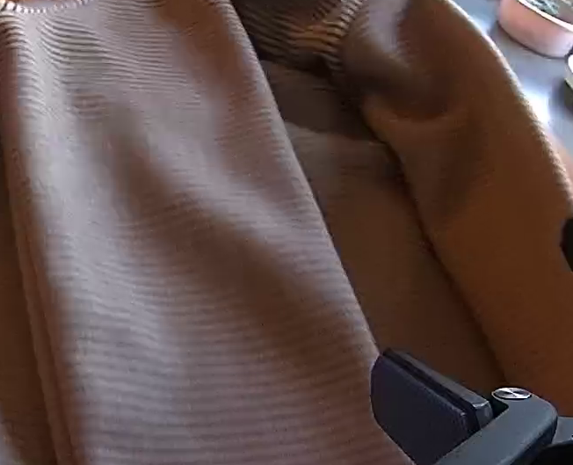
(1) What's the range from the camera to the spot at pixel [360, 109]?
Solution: The camera is 30.0 centimeters from the spot at pixel [360, 109].
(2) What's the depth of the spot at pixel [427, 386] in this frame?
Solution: Somewhere near 12.0 centimeters.
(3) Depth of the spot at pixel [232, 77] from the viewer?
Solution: I'd say 27.9 centimeters.
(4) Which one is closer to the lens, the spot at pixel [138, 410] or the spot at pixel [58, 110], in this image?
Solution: The spot at pixel [138, 410].
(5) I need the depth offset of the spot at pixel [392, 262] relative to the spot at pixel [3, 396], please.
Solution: About 8.2 centimeters further away.
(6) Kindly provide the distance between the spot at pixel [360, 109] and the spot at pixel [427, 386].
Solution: About 19.9 centimeters apart.
